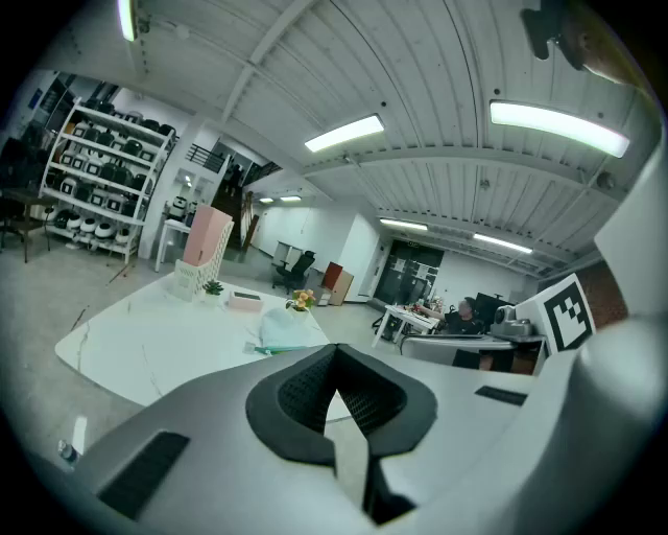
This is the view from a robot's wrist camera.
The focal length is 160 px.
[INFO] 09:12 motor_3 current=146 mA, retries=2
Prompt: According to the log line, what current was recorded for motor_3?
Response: 146 mA

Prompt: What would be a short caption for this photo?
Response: Robot gripper's view of a workshop

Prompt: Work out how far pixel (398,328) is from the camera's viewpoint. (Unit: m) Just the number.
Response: 2.87

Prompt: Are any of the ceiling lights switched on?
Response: Yes, several are lit

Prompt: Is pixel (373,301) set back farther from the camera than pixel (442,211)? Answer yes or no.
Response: yes

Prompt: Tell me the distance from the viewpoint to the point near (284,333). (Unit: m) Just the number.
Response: 0.48

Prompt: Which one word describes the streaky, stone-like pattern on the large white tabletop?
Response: Marbled

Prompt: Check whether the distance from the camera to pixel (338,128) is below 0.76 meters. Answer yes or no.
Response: no

